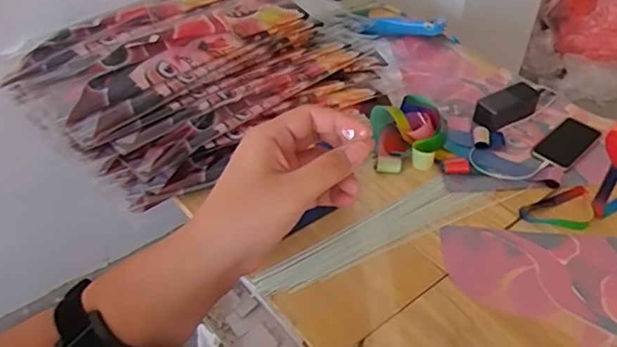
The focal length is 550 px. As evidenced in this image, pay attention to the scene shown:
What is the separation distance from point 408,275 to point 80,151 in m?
0.55

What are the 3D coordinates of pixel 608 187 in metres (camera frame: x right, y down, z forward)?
(0.517, 0.024, 0.932)

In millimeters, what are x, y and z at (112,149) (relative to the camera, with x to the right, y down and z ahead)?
(-310, -38, 893)

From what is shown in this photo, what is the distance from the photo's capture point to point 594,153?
100.1cm

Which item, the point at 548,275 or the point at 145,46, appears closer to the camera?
the point at 548,275

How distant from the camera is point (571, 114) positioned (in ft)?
3.52

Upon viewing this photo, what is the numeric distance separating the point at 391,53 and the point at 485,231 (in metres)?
0.47

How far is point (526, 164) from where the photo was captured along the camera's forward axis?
3.188ft

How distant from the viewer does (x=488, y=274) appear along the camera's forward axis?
2.645 feet

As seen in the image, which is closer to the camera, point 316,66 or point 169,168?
point 169,168

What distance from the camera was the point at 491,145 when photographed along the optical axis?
1.00 metres

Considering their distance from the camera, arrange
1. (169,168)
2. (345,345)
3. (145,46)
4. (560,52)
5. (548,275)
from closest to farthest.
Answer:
(345,345) < (548,275) < (169,168) < (145,46) < (560,52)

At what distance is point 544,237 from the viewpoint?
852 mm

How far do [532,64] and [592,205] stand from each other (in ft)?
4.28

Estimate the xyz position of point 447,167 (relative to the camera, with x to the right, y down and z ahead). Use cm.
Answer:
(24.1, -1.0, 94.9)

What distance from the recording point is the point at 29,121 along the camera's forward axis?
0.94m

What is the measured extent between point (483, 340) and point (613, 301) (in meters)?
0.21

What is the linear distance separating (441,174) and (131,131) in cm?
52.1

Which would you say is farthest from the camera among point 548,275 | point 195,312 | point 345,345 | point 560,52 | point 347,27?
point 560,52

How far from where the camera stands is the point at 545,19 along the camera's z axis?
2035 millimetres

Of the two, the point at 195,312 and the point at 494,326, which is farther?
the point at 494,326

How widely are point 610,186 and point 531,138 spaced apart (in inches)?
6.50

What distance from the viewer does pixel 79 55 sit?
96.3cm
